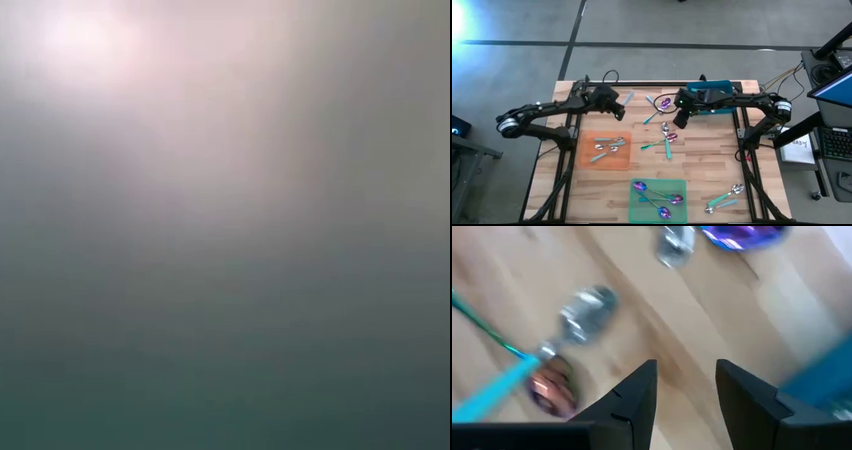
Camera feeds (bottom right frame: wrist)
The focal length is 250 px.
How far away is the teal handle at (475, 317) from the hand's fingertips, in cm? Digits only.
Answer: 21.0
